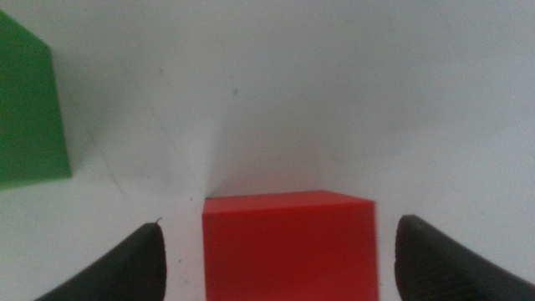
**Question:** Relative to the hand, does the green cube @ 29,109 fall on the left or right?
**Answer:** left

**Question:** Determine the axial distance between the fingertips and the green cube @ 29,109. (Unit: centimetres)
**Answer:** 2.1 centimetres

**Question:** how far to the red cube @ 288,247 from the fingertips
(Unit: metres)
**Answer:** 0.012 metres

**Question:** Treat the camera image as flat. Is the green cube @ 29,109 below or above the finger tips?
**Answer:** above

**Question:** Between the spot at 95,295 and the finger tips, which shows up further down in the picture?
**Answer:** the spot at 95,295

